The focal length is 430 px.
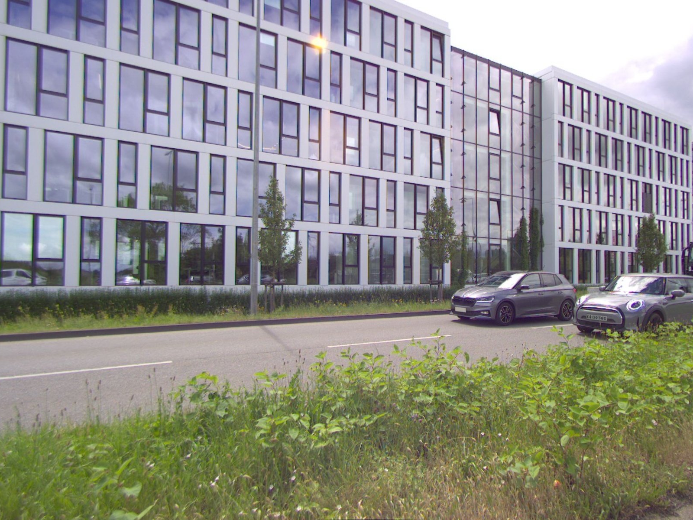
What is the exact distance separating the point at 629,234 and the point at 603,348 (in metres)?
42.7

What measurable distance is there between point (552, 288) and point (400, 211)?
1658 centimetres

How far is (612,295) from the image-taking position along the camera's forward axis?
9480 millimetres

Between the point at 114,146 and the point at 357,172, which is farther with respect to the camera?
the point at 357,172

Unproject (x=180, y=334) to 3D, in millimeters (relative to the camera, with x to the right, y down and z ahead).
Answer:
(-3535, 1526, 9361)

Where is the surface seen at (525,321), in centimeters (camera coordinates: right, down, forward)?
(480, 158, 1111)

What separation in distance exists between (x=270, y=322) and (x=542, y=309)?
25.0 feet

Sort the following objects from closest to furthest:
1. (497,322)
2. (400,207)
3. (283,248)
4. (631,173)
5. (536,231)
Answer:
(497,322) → (283,248) → (400,207) → (536,231) → (631,173)

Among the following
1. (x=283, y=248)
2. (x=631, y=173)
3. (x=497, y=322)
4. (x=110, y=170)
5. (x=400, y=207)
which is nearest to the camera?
(x=497, y=322)

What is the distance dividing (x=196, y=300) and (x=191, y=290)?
56cm

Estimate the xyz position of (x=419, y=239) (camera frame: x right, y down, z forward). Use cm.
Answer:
(408, -106, 2343)

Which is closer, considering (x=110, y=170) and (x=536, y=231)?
(x=110, y=170)

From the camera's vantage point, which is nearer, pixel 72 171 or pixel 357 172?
pixel 72 171

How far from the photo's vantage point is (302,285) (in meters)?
24.5

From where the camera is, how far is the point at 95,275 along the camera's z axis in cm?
2004

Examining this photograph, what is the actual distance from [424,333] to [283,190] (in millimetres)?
16773

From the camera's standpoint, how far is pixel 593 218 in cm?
3797

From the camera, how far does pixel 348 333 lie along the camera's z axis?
9.43 m

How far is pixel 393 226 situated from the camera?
2755 cm

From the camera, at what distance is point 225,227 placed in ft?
74.3

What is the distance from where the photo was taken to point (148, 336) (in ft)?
28.8

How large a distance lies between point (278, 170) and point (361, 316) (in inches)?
562

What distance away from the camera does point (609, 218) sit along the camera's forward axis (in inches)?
1546
